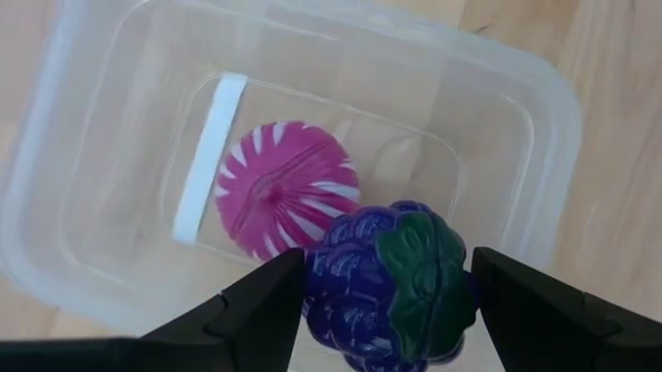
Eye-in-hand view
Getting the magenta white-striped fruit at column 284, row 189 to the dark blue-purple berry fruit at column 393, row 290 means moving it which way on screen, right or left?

right

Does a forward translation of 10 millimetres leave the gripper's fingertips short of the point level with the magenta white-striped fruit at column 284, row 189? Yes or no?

yes

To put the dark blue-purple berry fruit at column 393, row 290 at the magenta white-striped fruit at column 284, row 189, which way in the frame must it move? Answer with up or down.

up

